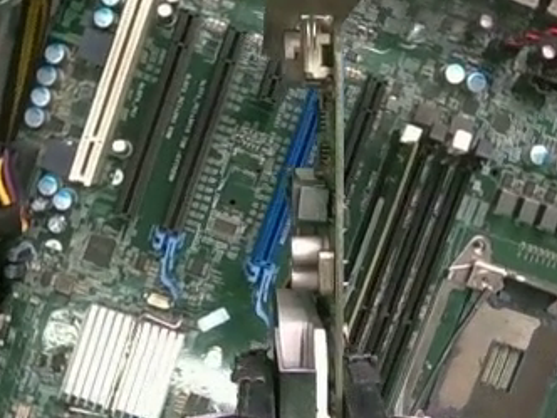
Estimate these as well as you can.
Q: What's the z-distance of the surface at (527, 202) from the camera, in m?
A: 0.281 metres
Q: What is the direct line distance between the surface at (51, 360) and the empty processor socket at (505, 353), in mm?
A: 198 millimetres
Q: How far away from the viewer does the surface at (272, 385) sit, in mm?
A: 137 millimetres
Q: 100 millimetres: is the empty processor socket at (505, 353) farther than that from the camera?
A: Yes
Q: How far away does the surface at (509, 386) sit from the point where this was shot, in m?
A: 0.297 metres
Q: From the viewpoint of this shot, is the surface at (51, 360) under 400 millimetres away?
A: Yes
